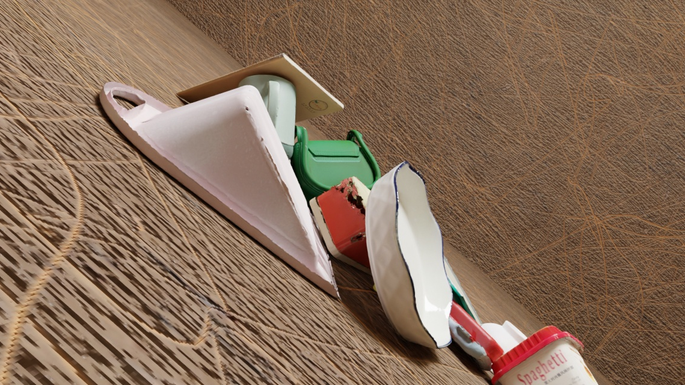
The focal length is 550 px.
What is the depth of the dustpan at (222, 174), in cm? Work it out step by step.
Opposite edges: (99, 96), (333, 274)
True size ≈ 31.6 cm
Apparent size = √((333 - 99)² + (274 - 96)²) = 294 px
Depth = focal length × true size / apparent size = 550 × 31.6 / 294 = 59.1 cm
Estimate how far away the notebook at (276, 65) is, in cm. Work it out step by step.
Opposite edges: (195, 85), (341, 109)
True size ≈ 22.0 cm
Apparent size = √((341 - 195)² + (109 - 85)²) = 148 px
Depth = focal length × true size / apparent size = 550 × 22.0 / 148 = 81.8 cm
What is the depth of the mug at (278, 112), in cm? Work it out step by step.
Opposite edges: (241, 80), (292, 155)
True size ≈ 12.3 cm
Apparent size = √((292 - 241)² + (155 - 80)²) = 91 px
Depth = focal length × true size / apparent size = 550 × 12.3 / 91 = 74.3 cm
